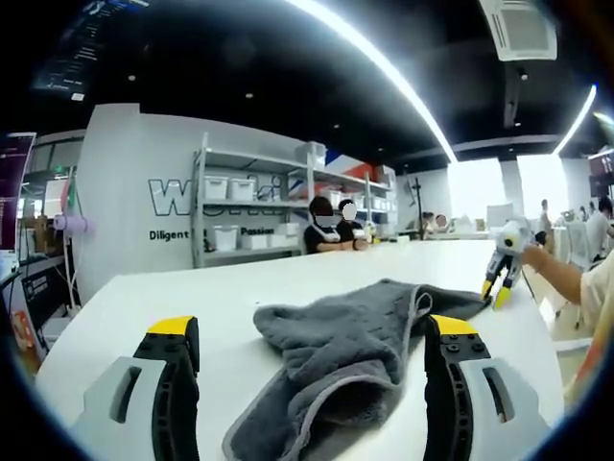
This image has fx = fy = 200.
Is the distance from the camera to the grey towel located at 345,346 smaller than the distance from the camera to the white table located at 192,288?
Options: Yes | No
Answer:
Yes
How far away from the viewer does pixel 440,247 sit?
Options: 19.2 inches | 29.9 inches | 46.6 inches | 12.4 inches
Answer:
46.6 inches
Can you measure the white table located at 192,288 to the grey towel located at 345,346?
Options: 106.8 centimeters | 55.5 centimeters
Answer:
55.5 centimeters
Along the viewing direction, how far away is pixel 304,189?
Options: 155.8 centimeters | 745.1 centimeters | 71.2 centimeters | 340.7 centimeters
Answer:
340.7 centimeters
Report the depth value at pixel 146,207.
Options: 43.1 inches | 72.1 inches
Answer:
72.1 inches
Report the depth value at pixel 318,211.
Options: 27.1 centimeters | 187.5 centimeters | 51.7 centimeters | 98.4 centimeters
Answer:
187.5 centimeters
